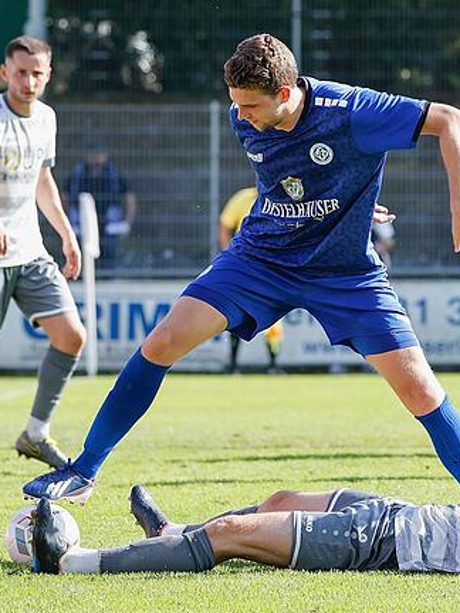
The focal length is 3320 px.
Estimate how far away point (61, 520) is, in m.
10.906
